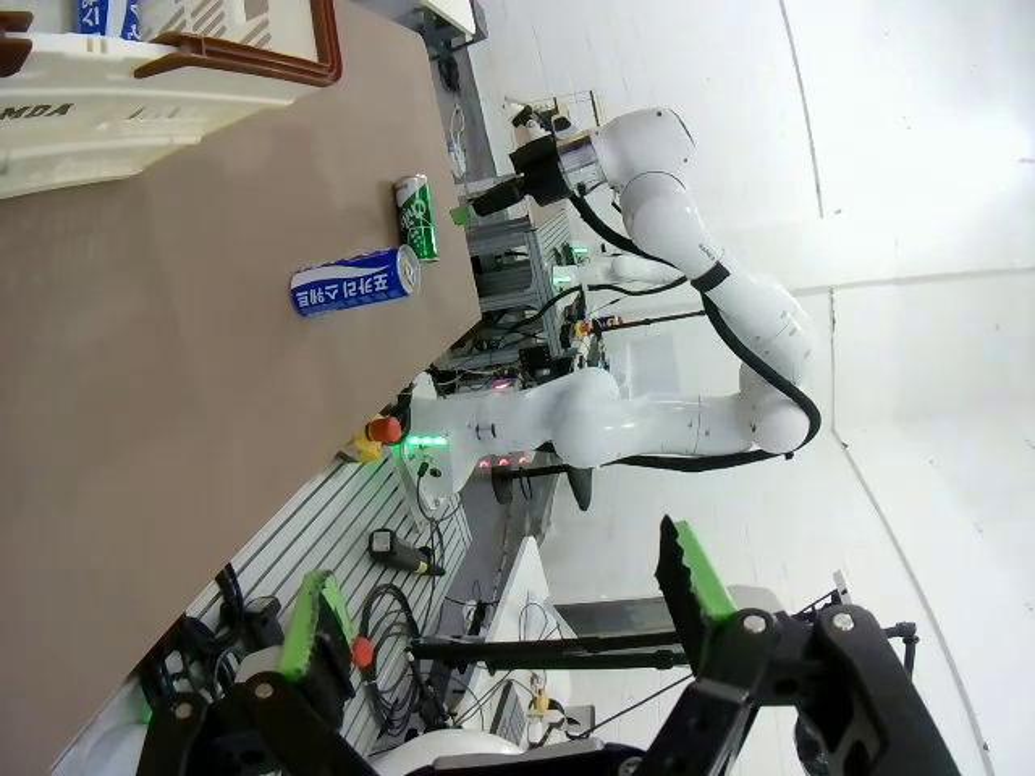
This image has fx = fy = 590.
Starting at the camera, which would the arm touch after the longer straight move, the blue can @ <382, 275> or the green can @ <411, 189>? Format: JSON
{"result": "the green can"}

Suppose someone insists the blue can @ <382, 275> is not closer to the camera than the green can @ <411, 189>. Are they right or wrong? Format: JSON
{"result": "wrong"}

